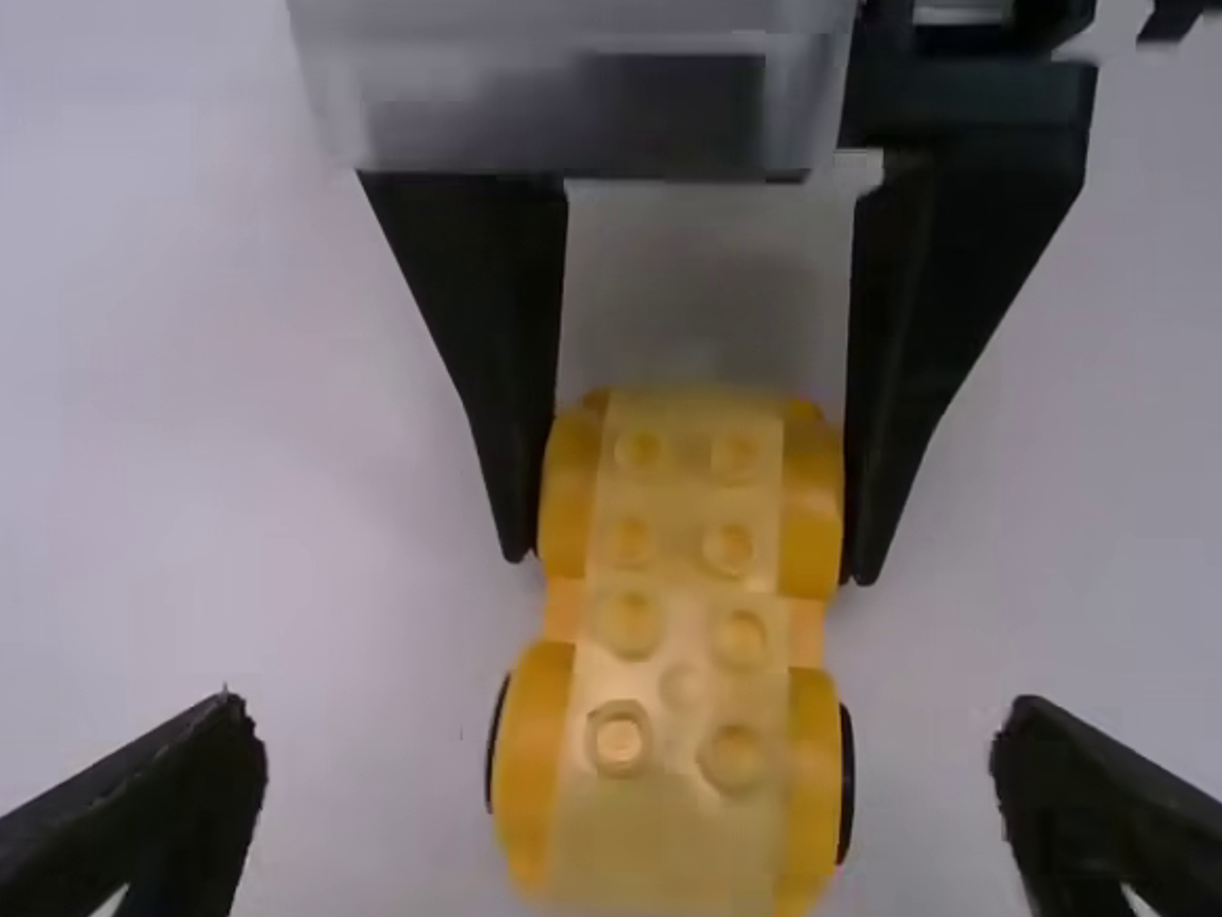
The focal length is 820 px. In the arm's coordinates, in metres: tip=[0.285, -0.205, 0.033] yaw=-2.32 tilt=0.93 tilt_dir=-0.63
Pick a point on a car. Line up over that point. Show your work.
Car: at (682, 629)
Going straight down, the gripper lands at: (650, 768)
Offset right in the image: about 0.005 m
Offset up in the image: about 0.021 m
Image right, in the arm's axes = (cos(yaw), sin(yaw)) = (cos(-2.32), sin(-2.32)) = (-0.681, -0.732)
Image up, in the arm's axes = (-sin(yaw), cos(yaw)) = (0.732, -0.681)
Move = offset right * image right + offset up * image up = 0.005 * (-0.681, -0.732) + 0.021 * (0.732, -0.681) = (0.012, -0.018) m
Target = tip + move = (0.285, -0.205) + (0.012, -0.018) = (0.297, -0.223) m
Length of the move = sqrt(0.012^2 + (-0.018)^2) = 0.022 m
Lined up to begin with (within 0.02 m)? 0.022 >= 0.02, so no
